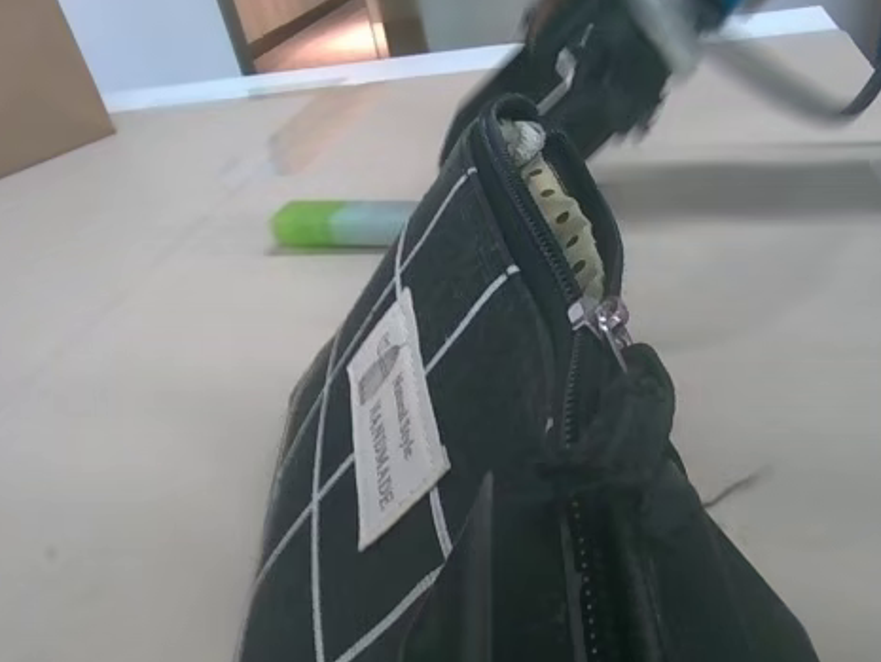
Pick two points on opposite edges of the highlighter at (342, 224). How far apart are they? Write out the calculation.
Real span ≈ 2.2 cm
Endpoints: (342, 248), (343, 201)
Apparent span = √((343 − 342)² + (248 − 201)²) = 47 px
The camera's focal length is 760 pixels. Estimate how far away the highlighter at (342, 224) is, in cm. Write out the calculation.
Distance = focal length × real span / apparent span = 760 × 2.2 / 47 = 35.6 cm
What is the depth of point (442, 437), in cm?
12.8
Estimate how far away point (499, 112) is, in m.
0.16
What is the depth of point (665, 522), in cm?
7.1
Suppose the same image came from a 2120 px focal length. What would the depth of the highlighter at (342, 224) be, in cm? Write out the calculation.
Distance = focal length × real span / apparent span = 2120 × 2.2 / 47 = 99.2 cm
